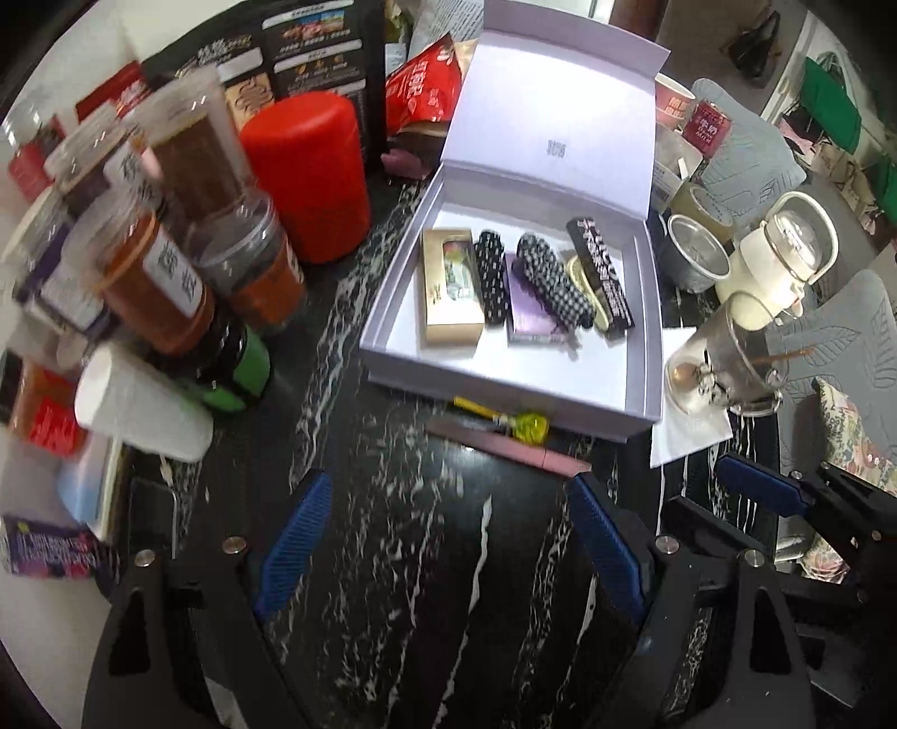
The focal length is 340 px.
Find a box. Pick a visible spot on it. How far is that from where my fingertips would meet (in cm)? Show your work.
Where the fingertips would meet: at (445, 469), depth ≈ 13.1 cm
Box: at (449, 292), depth ≈ 25.9 cm
Forward = object depth − fingertip depth = 25.9 − 13.1 = 12.8 cm
Right of the fingertips ≈ 0.3 cm
Down from the fingertips ≈ -10.1 cm
Total distance = √(forward² + right² + down²) = √(12.8² + 0.3² + (-10.1)²) = 16.3 cm
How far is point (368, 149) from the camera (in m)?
0.324
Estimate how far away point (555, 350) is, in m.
0.288
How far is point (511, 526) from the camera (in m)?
0.238
